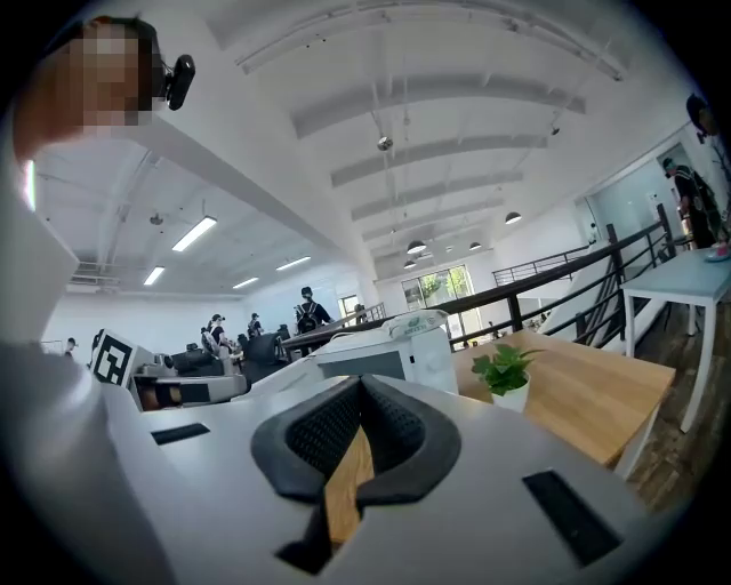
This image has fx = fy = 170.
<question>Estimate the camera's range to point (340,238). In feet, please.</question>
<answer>10.4</answer>
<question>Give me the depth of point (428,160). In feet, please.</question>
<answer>9.7</answer>
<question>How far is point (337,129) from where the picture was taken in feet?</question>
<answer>6.6</answer>
